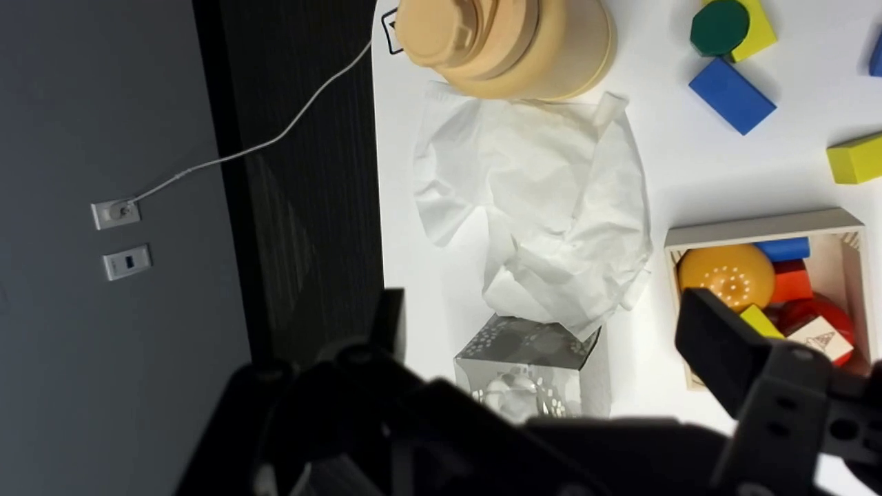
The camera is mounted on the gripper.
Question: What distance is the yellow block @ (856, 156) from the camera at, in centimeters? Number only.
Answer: 37.7

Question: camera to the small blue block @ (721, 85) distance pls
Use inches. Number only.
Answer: 15.8

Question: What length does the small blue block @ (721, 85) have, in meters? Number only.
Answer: 0.061

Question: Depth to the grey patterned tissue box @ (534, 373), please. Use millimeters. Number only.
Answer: 417

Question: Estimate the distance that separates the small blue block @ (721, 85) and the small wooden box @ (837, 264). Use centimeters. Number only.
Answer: 17.0

